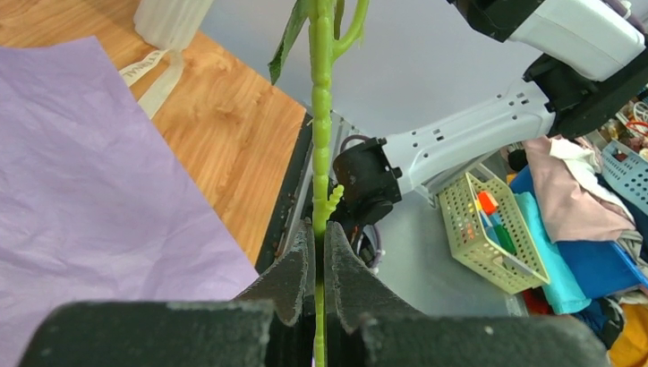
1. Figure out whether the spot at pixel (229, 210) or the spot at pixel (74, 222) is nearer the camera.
The spot at pixel (74, 222).
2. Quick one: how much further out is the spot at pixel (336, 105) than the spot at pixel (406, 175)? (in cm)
32.9 centimetres.
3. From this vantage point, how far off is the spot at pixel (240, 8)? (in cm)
68.0 centimetres.
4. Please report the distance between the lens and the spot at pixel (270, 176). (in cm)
55.7 centimetres.
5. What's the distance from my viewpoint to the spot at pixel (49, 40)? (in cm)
44.8 centimetres.
